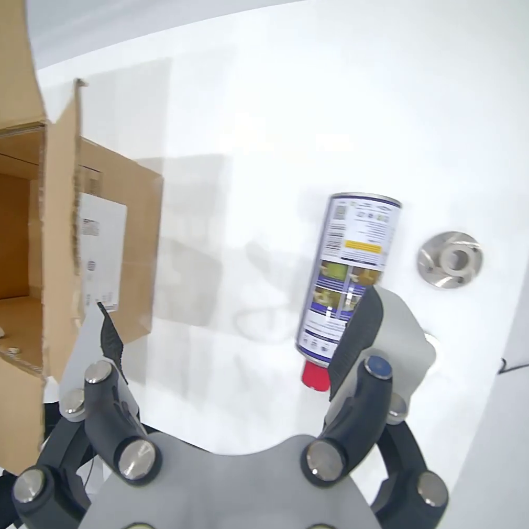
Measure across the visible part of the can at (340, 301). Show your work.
True span ≈ 16.5 cm
Edge pixels: (324, 367), (367, 194)
Span in the image = √((367 − 324)² + (367 − 194)²) = 178 px
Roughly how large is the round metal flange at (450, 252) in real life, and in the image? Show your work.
True span ≈ 5.6 cm
Edge pixels: (450, 231), (450, 288)
Span in the image = 288 − 231 = 57 px
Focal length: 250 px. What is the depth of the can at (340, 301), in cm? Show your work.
Depth = focal length × true span / span in the image = 250 × 16.5 / 178 = 23.2 cm
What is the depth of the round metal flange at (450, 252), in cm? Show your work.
Depth = focal length × true span / span in the image = 250 × 5.6 / 57 = 24.6 cm
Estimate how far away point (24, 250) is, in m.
0.443
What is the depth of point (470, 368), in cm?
25.3
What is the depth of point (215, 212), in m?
0.334
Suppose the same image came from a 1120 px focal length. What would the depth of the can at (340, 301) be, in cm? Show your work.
Depth = focal length × true span / span in the image = 1120 × 16.5 / 178 = 103.8 cm
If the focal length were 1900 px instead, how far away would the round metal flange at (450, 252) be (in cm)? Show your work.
Depth = focal length × true span / span in the image = 1900 × 5.6 / 57 = 186.7 cm
